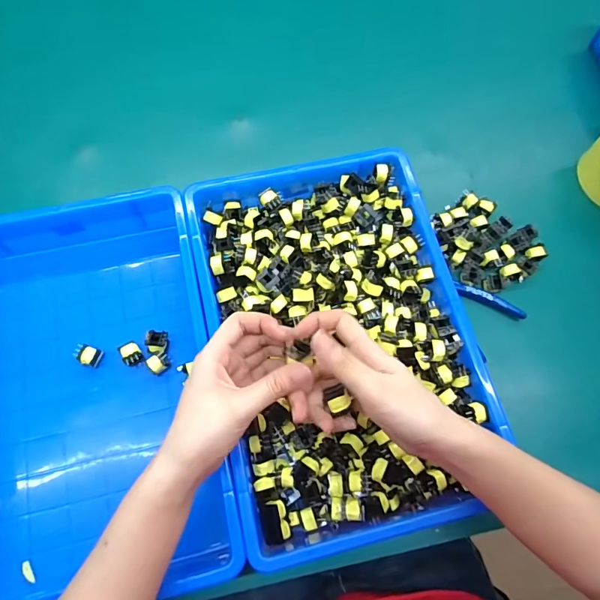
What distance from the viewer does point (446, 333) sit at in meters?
0.424

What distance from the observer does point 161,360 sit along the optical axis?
0.443m

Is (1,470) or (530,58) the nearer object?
(1,470)

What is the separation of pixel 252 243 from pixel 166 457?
0.236 m

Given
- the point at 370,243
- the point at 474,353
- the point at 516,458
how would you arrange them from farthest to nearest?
the point at 370,243 → the point at 474,353 → the point at 516,458

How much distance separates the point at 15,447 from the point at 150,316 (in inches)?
6.86

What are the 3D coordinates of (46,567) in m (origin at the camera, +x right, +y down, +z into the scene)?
(-0.227, 0.239, 0.395)

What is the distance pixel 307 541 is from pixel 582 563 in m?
0.214

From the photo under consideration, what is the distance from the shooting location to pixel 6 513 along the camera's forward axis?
15.94 inches

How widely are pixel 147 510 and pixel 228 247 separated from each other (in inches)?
9.81

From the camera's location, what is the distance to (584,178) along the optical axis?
1.790 feet

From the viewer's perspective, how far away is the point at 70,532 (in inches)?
16.00

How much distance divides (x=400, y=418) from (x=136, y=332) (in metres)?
0.294

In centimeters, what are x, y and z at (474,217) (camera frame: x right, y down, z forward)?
(20.2, -9.5, 51.3)

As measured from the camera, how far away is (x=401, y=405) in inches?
11.71

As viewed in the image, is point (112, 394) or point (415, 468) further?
point (112, 394)

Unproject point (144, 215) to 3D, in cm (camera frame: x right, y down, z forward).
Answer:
(-16.8, -9.1, 47.9)

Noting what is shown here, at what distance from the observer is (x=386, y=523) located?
379 millimetres

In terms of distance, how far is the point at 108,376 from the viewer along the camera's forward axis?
1.470ft

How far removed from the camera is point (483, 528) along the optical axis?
16.34 inches

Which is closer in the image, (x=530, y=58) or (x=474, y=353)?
(x=474, y=353)

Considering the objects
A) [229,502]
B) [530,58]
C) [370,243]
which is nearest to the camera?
[229,502]

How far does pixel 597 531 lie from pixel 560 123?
482 millimetres
